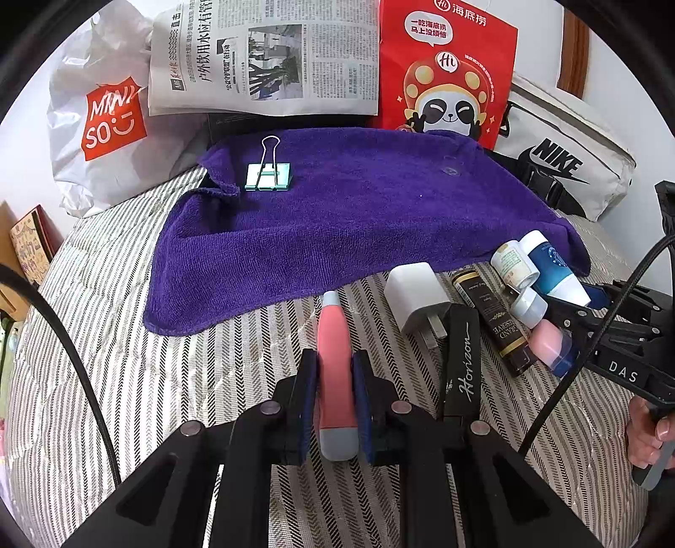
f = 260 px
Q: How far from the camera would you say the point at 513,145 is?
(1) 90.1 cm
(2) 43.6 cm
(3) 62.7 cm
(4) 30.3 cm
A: 4
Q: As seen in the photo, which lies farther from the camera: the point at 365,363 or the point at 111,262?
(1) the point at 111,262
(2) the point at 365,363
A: 1
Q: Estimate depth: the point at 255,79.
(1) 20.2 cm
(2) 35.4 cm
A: 1
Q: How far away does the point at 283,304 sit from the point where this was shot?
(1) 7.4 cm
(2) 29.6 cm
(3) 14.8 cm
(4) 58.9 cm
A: 3
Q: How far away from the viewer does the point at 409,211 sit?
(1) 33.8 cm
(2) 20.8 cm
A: 2
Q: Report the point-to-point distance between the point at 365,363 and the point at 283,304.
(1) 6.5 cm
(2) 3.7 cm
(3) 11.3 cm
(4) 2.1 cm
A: 1
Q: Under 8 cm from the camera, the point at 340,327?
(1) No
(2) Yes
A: 1
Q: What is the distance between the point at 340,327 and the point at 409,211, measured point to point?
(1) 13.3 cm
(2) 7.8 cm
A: 1
